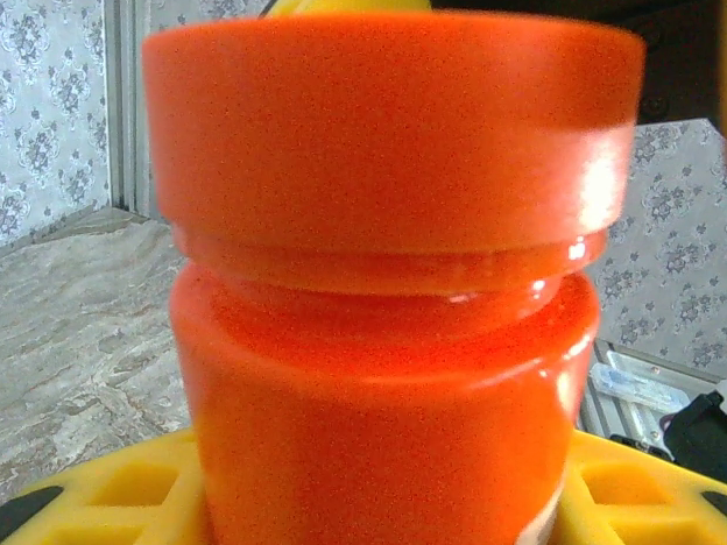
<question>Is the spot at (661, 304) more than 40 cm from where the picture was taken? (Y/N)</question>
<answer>Y</answer>
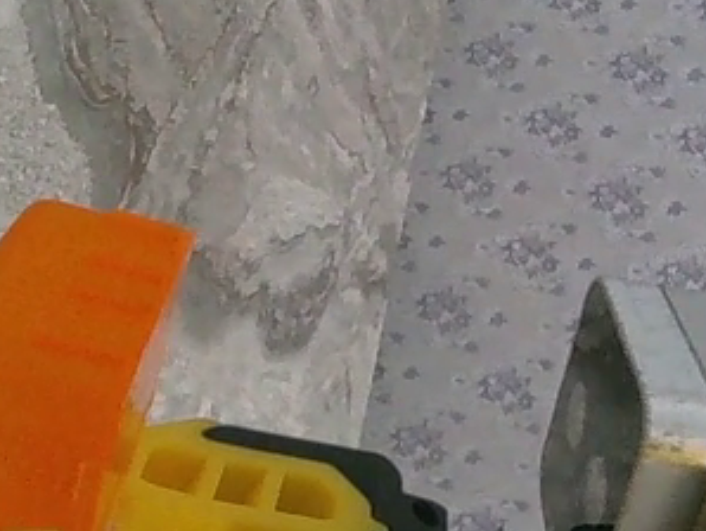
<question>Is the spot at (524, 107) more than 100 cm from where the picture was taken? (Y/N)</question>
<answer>N</answer>
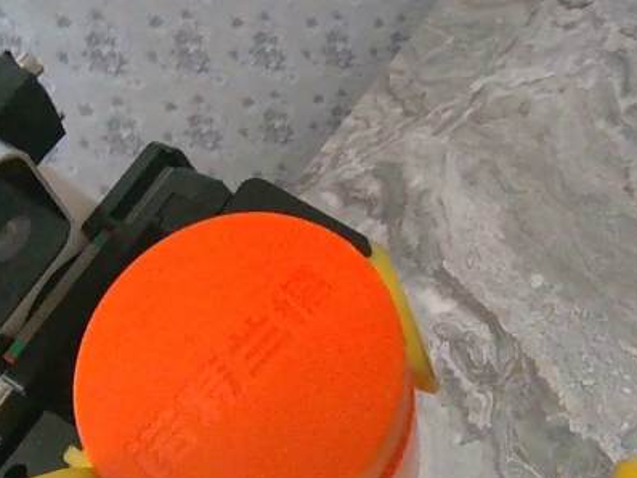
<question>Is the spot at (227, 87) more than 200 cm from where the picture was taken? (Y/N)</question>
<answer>N</answer>
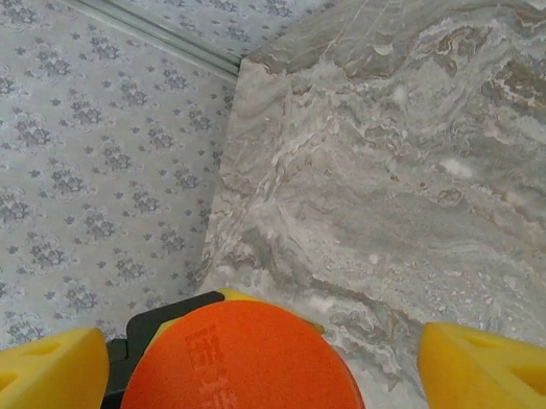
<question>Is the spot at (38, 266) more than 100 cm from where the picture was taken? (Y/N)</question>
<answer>N</answer>
